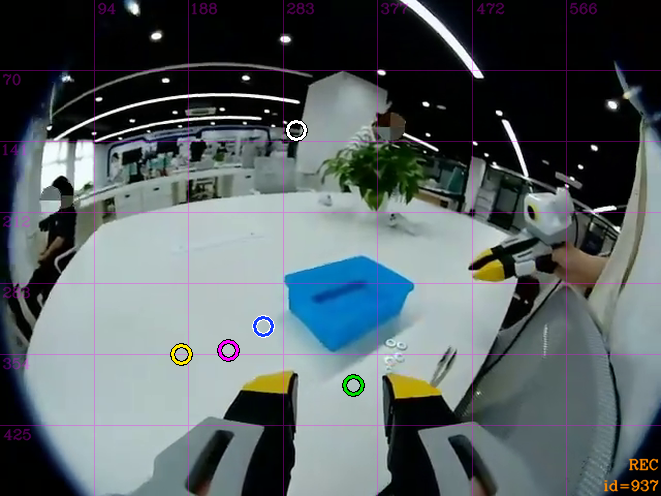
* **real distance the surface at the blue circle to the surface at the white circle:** 538cm
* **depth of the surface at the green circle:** 22cm
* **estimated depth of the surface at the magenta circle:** 23cm
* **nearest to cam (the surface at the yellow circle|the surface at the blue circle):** the surface at the yellow circle
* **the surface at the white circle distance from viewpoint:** 435cm
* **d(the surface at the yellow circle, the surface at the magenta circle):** 7cm
